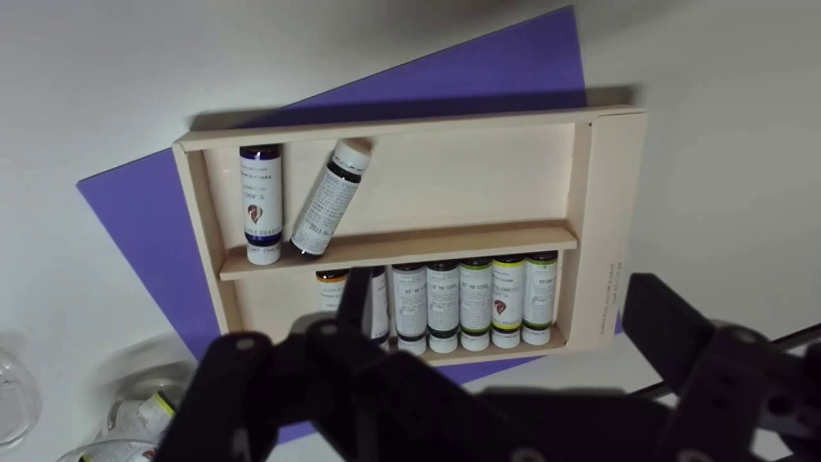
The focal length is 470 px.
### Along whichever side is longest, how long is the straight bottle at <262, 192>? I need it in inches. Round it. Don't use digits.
three inches

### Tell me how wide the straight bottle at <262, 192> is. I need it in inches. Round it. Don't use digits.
one inch

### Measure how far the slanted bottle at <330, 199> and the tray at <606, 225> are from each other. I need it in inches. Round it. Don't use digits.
seven inches

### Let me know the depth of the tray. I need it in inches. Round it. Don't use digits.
thirteen inches

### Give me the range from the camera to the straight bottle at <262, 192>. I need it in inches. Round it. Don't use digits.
eleven inches

